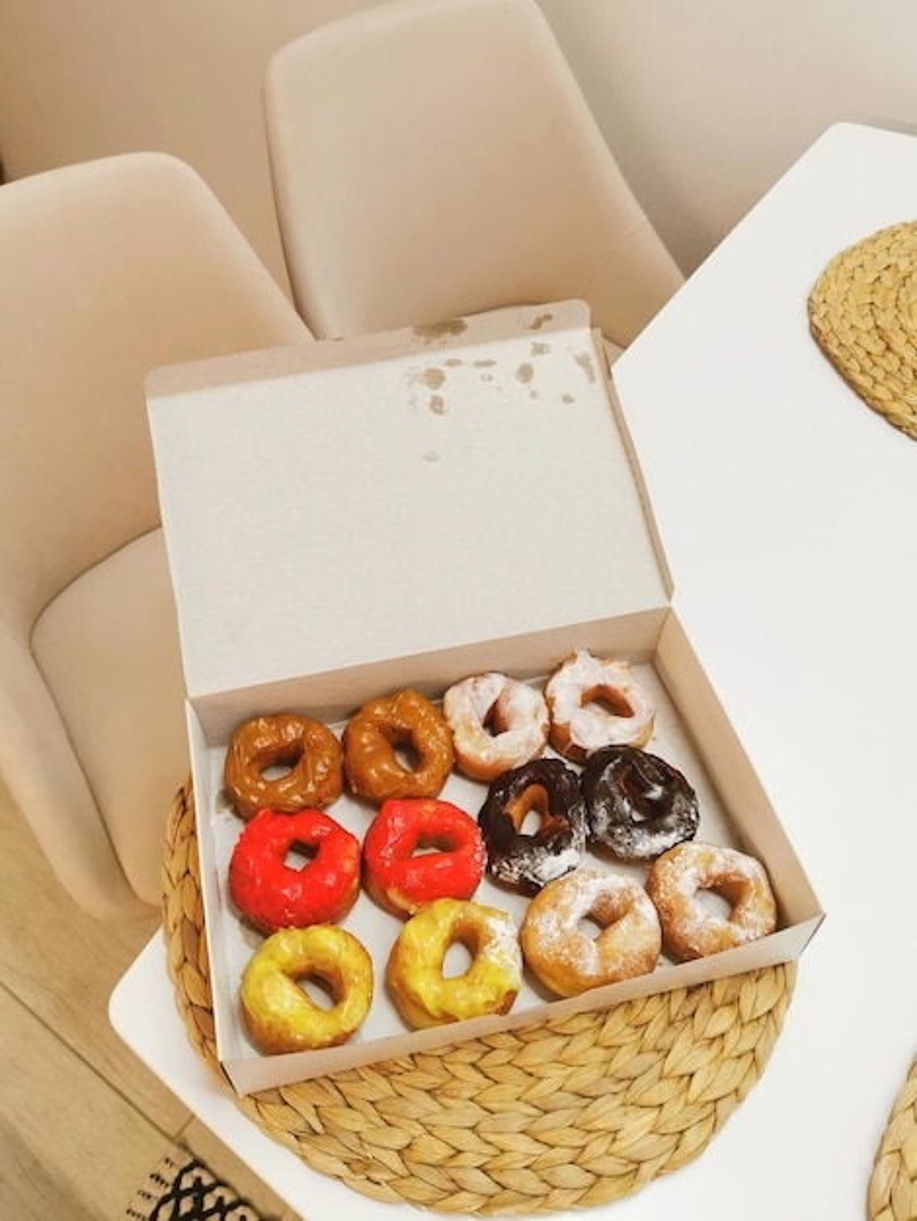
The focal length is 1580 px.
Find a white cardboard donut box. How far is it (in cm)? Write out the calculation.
Position in the image: (428, 601)
Edges: (328, 344), (574, 1011)
Apparent size = √((574 - 328)² + (1011 - 344)²) = 711 px
Physical size ≈ 51.0 cm
Depth = focal length × physical size / apparent size = 1580 × 51.0 / 711 = 113.3 cm
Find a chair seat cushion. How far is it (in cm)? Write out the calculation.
Position in the image: (121, 695)
Edges: (110, 558), (149, 902)
Apparent size = √((149 - 110)² + (902 - 558)²) = 346 px
Physical size ≈ 31.2 cm
Depth = focal length × physical size / apparent size = 1580 × 31.2 / 346 = 142.5 cm
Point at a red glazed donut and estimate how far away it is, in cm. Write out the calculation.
Position in the image: (287, 882)
Edges: (229, 876), (358, 863)
Apparent size = √((358 - 229)² + (876 - 863)²) = 130 px
Physical size ≈ 8.3 cm
Depth = focal length × physical size / apparent size = 1580 × 8.3 / 130 = 100.9 cm
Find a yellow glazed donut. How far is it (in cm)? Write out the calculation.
Position in the image: (430, 962)
Edges: (393, 995), (516, 933)
Apparent size = √((516 - 393)² + (995 - 933)²) = 138 px
Physical size ≈ 8.6 cm
Depth = focal length × physical size / apparent size = 1580 × 8.6 / 138 = 98.5 cm
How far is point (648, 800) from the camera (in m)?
1.068
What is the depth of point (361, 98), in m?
1.548
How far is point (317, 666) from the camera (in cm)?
109.4
